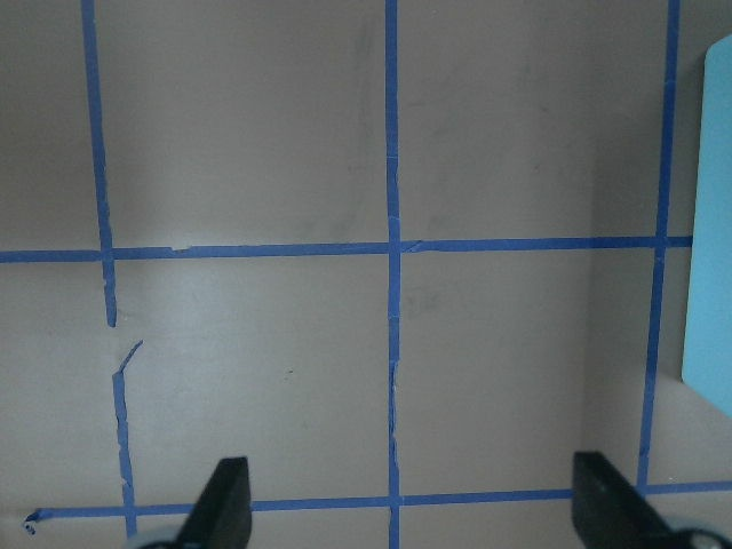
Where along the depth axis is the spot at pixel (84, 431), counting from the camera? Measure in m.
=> 0.482 meters
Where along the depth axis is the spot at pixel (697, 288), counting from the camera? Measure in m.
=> 0.466 meters
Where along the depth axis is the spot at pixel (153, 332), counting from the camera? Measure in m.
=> 0.469 meters
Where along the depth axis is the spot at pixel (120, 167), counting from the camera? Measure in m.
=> 0.446 meters
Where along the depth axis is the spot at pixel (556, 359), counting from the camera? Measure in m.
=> 0.488 meters
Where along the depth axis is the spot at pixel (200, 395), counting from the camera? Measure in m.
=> 0.480 meters
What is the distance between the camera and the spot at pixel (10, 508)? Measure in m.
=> 0.491 meters
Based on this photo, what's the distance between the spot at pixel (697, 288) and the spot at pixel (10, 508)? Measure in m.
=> 0.655 meters
